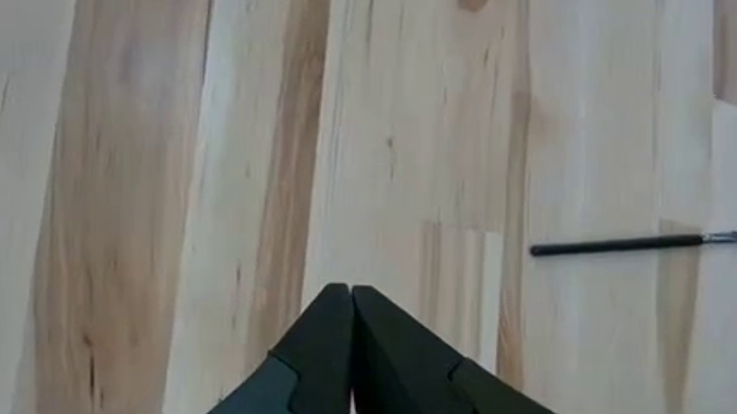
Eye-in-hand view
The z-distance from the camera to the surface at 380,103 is 220 millimetres.
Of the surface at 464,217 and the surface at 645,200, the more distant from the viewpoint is the surface at 645,200.
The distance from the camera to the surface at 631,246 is 275 millimetres.
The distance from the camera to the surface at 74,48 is 169 millimetres.
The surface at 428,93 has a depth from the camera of 231 millimetres.
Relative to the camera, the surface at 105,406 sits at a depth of 163 millimetres.
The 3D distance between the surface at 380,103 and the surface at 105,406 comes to 145 millimetres.
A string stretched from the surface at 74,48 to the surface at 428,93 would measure 133 millimetres.
